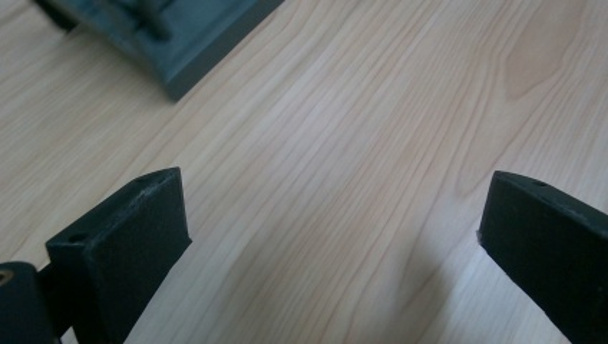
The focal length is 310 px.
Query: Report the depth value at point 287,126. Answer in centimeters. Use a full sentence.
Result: Along the camera's viewing axis, point 287,126 is 14.5 centimeters out.
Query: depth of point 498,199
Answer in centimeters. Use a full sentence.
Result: The camera is separated from point 498,199 by 8.2 centimeters.
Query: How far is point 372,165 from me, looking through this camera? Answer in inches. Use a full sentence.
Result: Looking through the camera, point 372,165 is about 5.3 inches away.
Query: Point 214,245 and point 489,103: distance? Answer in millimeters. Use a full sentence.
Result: The straight-line distance between point 214,245 and point 489,103 is 139 millimeters.
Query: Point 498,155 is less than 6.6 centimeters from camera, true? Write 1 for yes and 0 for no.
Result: 0
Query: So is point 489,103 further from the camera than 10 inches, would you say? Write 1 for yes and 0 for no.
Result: 0
